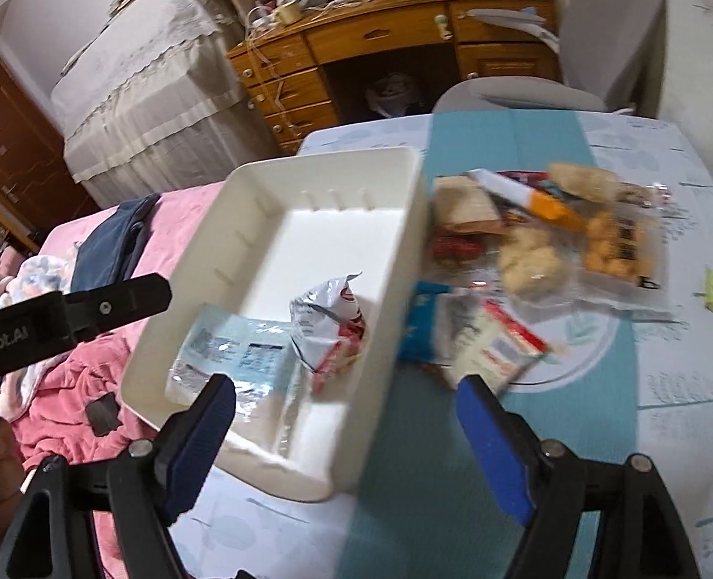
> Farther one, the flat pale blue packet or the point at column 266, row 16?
the point at column 266, row 16
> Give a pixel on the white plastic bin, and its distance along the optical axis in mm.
column 255, row 187, 415 millimeters
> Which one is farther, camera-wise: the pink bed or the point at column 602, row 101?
the pink bed
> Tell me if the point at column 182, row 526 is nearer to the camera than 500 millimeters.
yes
